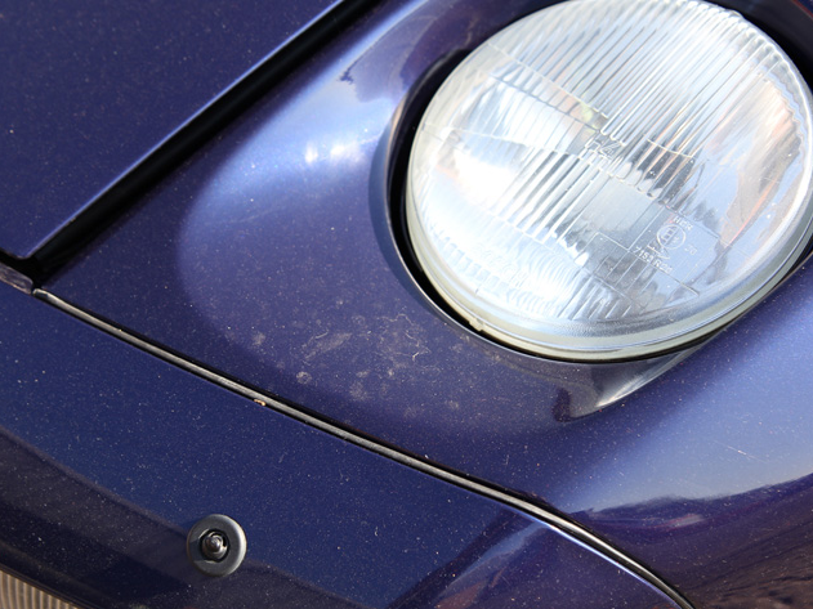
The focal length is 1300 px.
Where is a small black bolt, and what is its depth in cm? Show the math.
Location: (217, 545)
Opposite edges: (204, 518), (229, 573)
Size in the image = √((229 − 204)² + (573 − 518)²) = 60 px
Actual size ≈ 2.5 cm
Depth = focal length × actual size / size in the image = 1300 × 2.5 / 60 = 54.2 cm
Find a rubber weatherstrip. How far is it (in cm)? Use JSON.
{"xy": [424, 469], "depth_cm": 53.8}
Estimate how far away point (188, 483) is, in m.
0.539
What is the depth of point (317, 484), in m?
0.536
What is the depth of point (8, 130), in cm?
55.7
